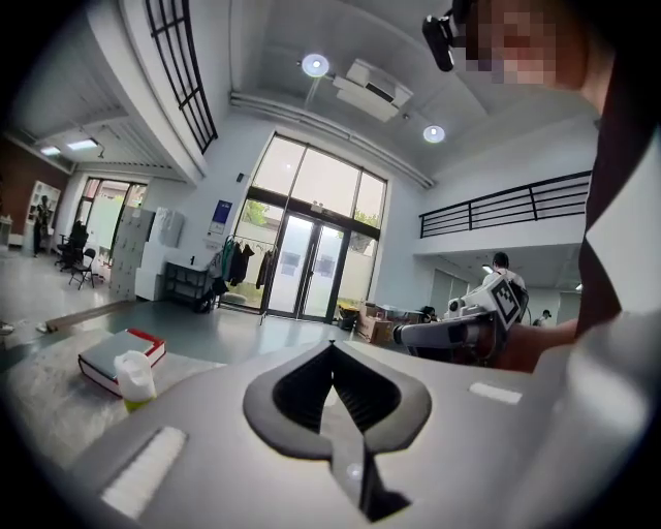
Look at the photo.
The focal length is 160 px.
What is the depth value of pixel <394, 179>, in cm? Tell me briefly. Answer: Pixel <394, 179> appears at a camera distance of 411 centimetres.
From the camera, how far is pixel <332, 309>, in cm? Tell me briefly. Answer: The photo places pixel <332, 309> at a depth of 373 centimetres.
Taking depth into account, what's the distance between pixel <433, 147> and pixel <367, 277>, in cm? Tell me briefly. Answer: The straight-line distance between pixel <433, 147> and pixel <367, 277> is 452 centimetres.
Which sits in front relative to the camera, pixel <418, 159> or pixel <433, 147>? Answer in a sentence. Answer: Comparing how far pixel <418, 159> and pixel <433, 147> are from the camera, the nearer is pixel <433, 147>.
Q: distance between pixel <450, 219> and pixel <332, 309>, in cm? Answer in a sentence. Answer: The real-world distance between pixel <450, 219> and pixel <332, 309> is approximately 392 centimetres.
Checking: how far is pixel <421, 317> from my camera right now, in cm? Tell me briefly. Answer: Pixel <421, 317> has a depth from the camera of 380 centimetres.
